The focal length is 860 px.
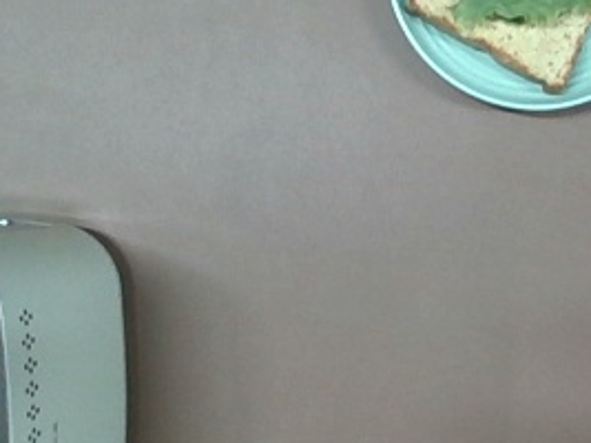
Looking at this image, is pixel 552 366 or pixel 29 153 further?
pixel 29 153

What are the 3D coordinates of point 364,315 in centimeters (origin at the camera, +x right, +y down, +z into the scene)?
(4.9, 6.6, 60.4)

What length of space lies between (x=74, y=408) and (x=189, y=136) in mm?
201

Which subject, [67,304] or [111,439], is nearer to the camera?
[67,304]

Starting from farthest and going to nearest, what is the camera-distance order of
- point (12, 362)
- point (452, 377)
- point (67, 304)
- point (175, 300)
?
point (175, 300) → point (452, 377) → point (67, 304) → point (12, 362)

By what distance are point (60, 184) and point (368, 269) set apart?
0.226 meters

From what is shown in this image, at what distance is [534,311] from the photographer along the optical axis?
1.900 ft

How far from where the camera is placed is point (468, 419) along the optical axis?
0.590 m

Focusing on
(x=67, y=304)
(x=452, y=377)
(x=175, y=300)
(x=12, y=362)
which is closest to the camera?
(x=12, y=362)

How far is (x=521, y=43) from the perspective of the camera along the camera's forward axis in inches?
21.79

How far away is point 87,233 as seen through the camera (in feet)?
2.113

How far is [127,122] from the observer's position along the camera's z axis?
2.087 ft

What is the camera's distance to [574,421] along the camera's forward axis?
1.884 ft

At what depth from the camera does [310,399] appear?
0.614m

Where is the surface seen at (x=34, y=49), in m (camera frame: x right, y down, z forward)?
(-0.177, -0.117, 0.649)

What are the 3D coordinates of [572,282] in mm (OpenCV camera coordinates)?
(191, 41, 573)

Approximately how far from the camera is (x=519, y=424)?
58.3cm

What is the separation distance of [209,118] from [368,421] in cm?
24.0

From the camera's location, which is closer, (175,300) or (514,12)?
(514,12)

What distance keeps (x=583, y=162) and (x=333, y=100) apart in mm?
177

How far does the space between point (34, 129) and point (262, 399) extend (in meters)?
0.248

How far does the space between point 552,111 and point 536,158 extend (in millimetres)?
33

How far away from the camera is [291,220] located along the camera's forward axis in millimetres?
614
